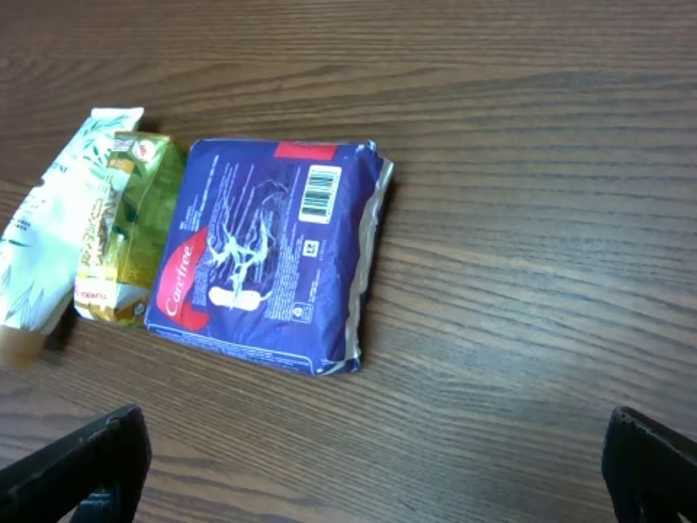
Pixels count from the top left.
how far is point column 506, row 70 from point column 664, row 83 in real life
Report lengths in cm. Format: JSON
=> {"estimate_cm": 9.0}
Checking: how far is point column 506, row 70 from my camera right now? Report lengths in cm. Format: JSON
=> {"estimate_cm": 29.4}
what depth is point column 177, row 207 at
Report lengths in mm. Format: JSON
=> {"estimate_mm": 293}
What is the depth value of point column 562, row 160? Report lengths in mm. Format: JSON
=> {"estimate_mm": 269}
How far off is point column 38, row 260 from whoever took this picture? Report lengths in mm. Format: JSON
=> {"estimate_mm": 323}
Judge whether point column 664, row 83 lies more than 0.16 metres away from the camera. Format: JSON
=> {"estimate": true}
